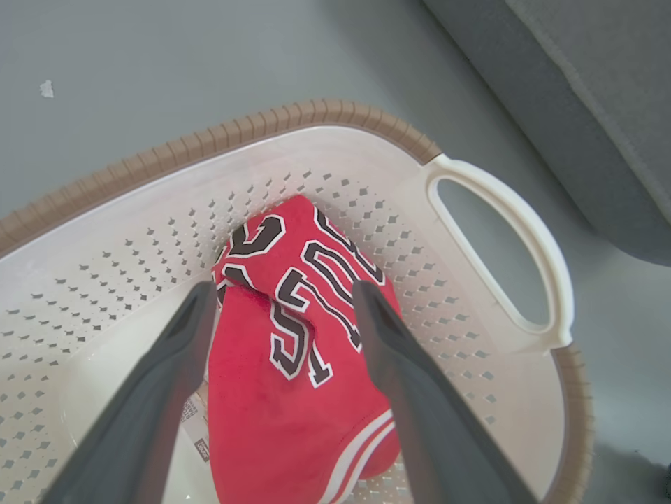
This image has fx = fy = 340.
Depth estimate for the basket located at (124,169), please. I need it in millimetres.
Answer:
~118 mm.
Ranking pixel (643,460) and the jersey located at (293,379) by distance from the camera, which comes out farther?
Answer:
Pixel (643,460).
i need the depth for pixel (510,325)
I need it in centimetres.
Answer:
~19.5 cm.
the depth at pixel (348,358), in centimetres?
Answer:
~18.0 cm.
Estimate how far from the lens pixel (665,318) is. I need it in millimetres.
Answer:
~463 mm.
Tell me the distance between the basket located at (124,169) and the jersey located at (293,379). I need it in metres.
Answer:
~0.126 m.
